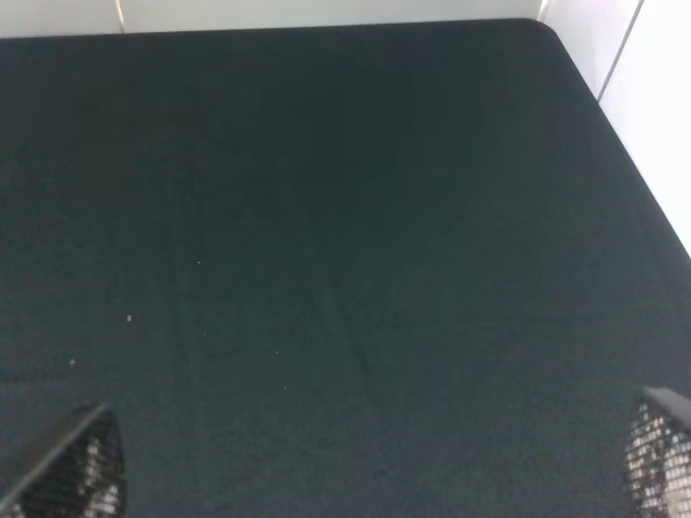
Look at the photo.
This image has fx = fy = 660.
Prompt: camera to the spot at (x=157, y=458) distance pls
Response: The camera is 36 centimetres from the spot at (x=157, y=458).

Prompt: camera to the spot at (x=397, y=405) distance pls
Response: The camera is 39 centimetres from the spot at (x=397, y=405).

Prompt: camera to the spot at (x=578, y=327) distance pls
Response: The camera is 44 centimetres from the spot at (x=578, y=327).

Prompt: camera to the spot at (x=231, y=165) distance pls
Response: The camera is 51 centimetres from the spot at (x=231, y=165).

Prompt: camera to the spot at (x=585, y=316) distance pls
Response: The camera is 44 centimetres from the spot at (x=585, y=316).

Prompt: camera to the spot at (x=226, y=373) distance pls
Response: The camera is 40 centimetres from the spot at (x=226, y=373).

